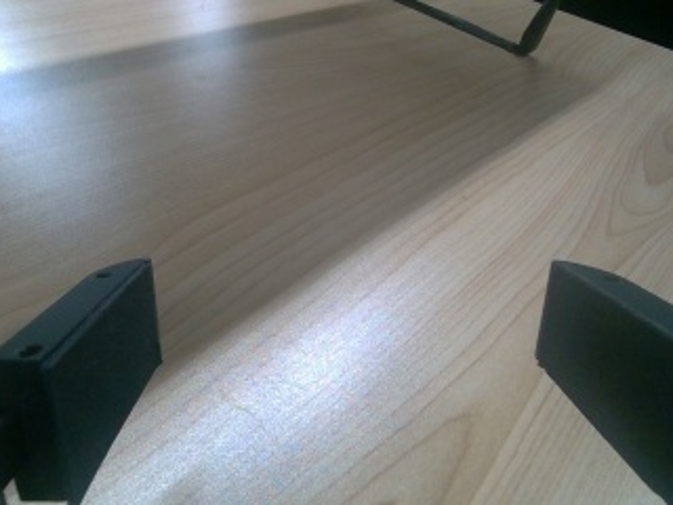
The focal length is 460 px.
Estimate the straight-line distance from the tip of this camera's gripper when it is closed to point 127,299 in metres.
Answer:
0.05

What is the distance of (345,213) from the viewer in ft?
0.70

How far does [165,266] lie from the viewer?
174 millimetres

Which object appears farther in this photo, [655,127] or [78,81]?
[655,127]

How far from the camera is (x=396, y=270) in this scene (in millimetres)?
194

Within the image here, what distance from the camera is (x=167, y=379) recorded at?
142mm

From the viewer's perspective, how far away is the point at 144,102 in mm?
251

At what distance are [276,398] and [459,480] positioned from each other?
6.0 cm

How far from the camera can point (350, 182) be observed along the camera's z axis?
0.23m

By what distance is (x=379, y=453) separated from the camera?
0.14 meters

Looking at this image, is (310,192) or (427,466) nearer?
(427,466)

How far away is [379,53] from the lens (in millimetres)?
352

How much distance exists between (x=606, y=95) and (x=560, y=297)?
34.2cm

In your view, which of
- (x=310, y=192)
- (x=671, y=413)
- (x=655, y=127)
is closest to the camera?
(x=671, y=413)

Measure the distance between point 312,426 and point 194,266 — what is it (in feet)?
0.25

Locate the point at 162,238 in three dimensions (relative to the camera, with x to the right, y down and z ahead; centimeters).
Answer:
(-7.2, -0.6, 18.3)

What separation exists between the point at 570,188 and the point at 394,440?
0.19 metres

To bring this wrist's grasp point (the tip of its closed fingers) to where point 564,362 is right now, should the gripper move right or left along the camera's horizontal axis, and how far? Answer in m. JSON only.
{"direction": "right", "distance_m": 0.040}

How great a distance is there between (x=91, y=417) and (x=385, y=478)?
9.4 cm

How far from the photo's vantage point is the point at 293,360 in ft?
0.51

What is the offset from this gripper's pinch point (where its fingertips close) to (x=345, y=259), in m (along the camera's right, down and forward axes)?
(0.000, -0.003, 0.080)

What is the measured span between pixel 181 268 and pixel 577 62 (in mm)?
395

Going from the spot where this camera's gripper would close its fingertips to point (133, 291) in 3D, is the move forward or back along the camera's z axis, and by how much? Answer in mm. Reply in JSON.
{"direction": "back", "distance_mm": 33}

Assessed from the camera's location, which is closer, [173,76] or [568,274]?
[568,274]

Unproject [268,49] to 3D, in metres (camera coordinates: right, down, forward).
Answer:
(-0.050, -0.147, 0.326)

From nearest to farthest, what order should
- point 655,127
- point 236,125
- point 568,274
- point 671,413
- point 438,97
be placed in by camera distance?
point 671,413
point 568,274
point 236,125
point 438,97
point 655,127

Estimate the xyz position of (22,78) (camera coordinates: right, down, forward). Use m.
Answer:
(-0.180, -0.100, 0.247)
